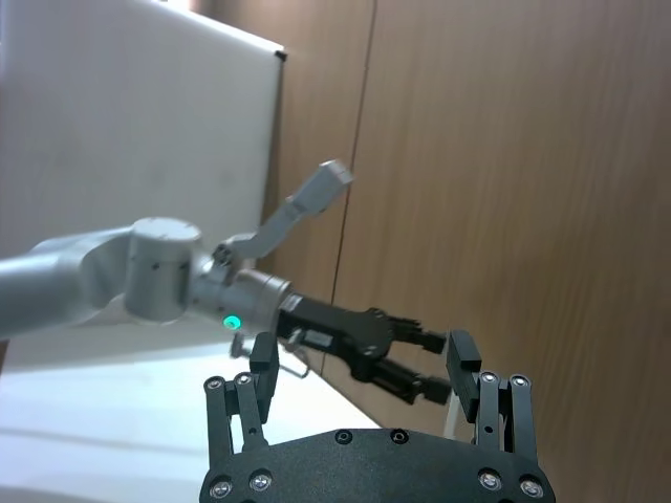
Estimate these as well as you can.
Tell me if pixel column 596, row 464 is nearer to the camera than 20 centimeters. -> No
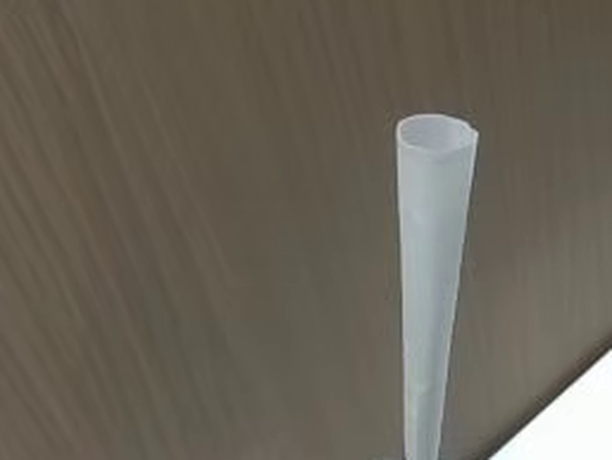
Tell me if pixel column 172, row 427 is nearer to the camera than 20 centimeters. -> No
